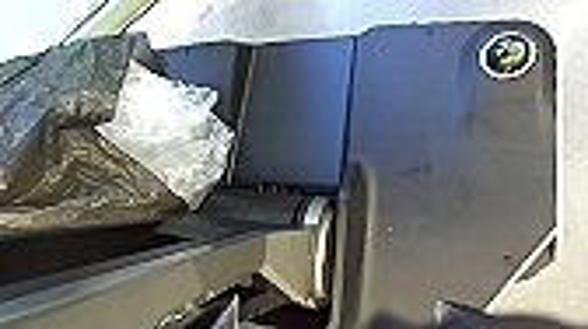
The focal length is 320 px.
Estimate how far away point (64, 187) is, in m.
0.279
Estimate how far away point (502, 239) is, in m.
0.342
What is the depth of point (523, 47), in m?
0.350
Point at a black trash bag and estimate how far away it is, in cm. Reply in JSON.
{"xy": [75, 183], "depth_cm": 28.4}
